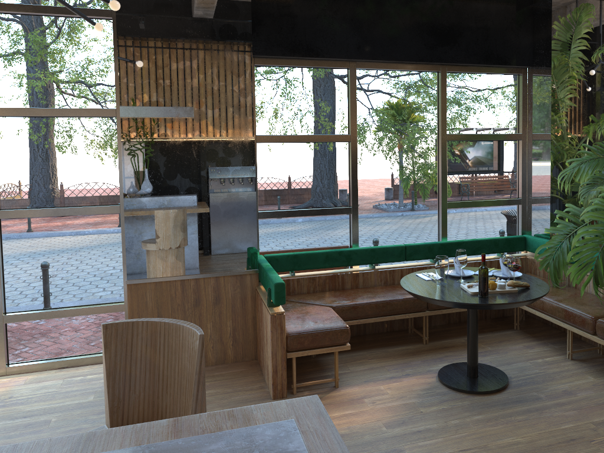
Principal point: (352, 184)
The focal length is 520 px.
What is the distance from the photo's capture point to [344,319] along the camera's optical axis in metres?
4.46

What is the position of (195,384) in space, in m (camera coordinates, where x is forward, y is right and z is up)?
(1.88, -0.56, -0.72)

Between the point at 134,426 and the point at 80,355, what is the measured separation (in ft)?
11.9

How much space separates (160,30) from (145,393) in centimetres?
297

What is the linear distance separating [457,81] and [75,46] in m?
3.55

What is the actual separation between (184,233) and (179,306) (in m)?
0.60

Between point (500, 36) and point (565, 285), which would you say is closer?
point (565, 285)

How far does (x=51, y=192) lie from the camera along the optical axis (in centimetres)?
432

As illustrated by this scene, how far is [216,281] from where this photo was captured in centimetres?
434

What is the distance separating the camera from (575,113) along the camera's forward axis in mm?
5366

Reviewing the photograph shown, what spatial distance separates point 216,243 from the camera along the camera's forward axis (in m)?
4.33

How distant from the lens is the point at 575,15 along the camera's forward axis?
5301mm

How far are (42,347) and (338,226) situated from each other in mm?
2729

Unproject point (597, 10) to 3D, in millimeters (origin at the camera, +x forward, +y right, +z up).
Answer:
(5381, 2523, 1791)

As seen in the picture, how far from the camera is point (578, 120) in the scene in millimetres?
5382

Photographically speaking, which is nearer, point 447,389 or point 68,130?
point 447,389

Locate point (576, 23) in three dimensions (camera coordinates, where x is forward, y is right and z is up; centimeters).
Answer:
(531, 227, 163)

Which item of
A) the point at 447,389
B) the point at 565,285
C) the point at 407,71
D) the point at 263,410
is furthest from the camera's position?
the point at 407,71

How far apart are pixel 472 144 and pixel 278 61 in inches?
86.4

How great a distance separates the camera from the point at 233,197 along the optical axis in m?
4.35

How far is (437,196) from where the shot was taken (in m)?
5.42

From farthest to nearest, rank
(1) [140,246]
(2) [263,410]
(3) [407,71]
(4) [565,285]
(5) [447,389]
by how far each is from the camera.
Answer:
(3) [407,71]
(4) [565,285]
(1) [140,246]
(5) [447,389]
(2) [263,410]
